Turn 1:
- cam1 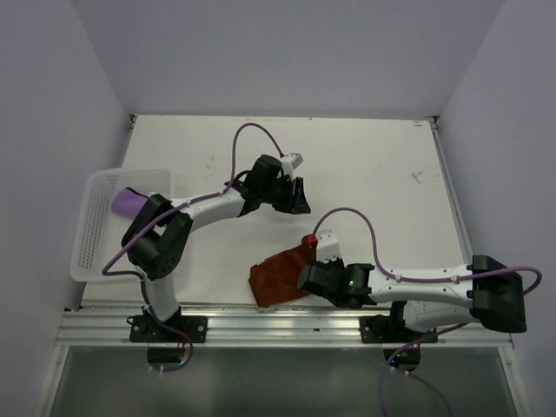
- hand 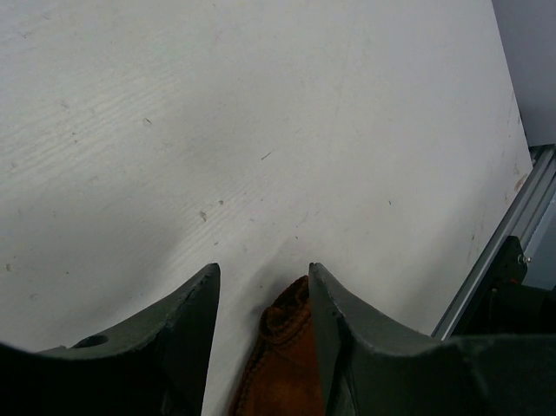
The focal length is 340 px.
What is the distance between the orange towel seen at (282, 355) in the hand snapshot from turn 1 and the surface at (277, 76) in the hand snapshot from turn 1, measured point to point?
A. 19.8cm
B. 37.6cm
A
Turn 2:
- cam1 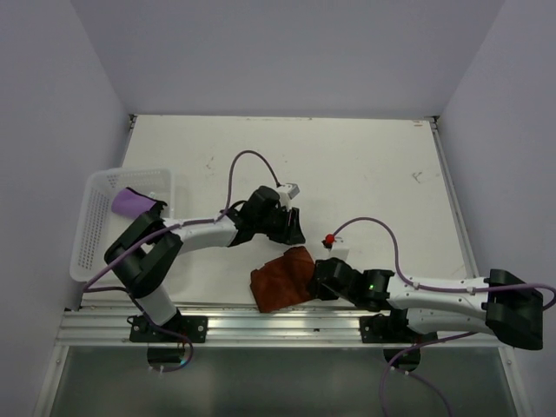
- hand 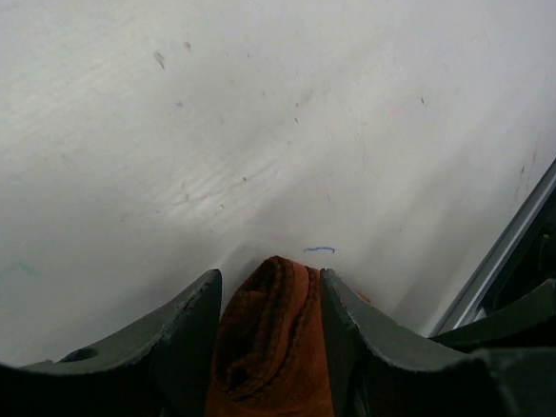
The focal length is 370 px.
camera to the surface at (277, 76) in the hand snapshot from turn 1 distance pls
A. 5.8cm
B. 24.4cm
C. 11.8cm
B
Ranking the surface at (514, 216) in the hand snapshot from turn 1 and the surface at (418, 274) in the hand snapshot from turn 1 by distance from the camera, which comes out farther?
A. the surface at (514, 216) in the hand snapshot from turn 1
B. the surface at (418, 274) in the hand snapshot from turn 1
A
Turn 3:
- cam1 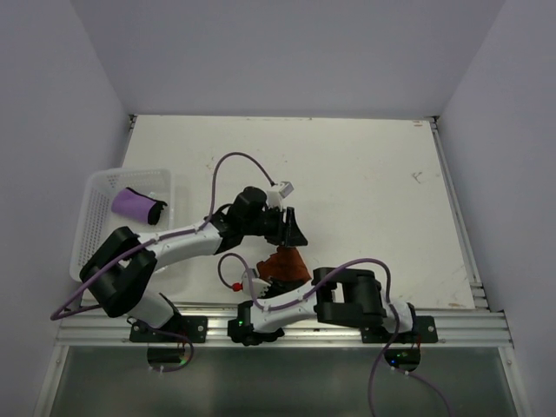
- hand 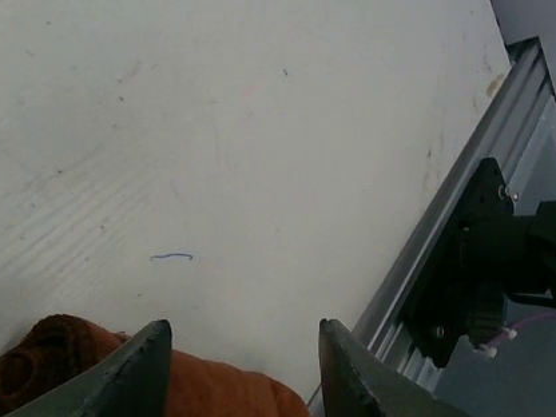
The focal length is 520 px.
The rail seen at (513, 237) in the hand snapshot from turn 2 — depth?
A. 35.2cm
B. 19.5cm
A
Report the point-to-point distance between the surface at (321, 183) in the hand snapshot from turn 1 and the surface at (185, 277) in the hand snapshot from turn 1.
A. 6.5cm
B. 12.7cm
B
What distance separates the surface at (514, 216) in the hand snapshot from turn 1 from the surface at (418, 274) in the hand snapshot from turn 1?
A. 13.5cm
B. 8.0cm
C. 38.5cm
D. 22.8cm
D
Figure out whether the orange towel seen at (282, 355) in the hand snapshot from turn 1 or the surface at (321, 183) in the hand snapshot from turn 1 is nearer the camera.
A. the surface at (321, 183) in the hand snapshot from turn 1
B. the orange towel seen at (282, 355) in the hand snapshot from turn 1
B
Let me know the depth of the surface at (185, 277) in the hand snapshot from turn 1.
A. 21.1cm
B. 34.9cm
A
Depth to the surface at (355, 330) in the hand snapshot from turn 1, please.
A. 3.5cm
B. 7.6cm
B
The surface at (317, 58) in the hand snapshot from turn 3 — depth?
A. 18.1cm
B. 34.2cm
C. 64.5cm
B
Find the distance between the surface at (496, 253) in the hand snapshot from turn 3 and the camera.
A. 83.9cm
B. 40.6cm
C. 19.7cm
B
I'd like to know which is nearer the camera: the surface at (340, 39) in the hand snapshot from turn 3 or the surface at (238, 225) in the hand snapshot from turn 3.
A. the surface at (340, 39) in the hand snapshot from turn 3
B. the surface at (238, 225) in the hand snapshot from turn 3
B
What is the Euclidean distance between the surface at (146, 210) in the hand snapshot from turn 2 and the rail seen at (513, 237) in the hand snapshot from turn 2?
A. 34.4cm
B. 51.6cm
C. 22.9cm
A
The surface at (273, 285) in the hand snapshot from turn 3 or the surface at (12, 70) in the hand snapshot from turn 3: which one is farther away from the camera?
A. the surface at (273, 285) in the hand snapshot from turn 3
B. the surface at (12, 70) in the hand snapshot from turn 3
A
